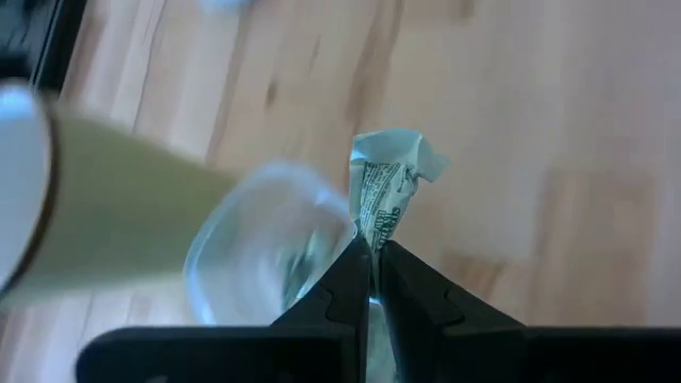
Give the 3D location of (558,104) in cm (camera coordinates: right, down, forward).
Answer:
(10.4, -4.4, 16.6)

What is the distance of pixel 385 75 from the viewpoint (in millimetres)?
207

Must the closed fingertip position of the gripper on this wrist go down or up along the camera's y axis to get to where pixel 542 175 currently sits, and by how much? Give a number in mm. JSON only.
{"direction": "up", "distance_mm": 29}

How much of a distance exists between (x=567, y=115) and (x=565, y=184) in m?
0.034

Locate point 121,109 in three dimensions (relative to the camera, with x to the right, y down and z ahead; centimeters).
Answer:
(-20.2, -7.8, 31.0)

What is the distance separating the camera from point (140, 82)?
30.5 cm

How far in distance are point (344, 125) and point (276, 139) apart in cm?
5.0

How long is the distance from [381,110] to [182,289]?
0.187 meters

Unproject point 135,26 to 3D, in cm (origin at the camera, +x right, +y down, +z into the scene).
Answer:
(-19.7, -16.0, 32.3)

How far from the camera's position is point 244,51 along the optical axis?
25.8 centimetres

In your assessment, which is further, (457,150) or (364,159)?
(457,150)

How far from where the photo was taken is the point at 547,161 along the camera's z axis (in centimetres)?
16.4

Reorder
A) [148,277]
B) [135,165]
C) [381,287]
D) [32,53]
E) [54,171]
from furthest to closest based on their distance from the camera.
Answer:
[32,53] > [148,277] > [135,165] > [54,171] > [381,287]

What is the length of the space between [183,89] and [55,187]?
0.573 ft

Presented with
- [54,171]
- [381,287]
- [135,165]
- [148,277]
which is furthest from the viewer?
[148,277]

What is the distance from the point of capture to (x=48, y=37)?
1.143 ft

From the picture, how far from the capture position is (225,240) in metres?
0.219

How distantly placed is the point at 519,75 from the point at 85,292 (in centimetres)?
24.0

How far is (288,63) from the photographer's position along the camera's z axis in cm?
23.9

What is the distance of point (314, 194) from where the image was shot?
21.3 centimetres

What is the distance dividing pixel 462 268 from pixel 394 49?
0.435ft

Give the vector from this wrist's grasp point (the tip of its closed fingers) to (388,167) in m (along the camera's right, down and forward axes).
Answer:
(0.004, -0.028, -0.002)

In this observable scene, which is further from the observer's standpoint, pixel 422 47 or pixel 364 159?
pixel 422 47

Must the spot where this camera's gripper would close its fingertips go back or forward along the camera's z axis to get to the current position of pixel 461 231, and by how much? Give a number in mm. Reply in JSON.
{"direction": "forward", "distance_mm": 65}

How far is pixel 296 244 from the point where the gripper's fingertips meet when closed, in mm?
104

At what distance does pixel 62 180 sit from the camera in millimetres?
130

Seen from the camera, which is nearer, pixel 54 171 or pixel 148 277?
pixel 54 171
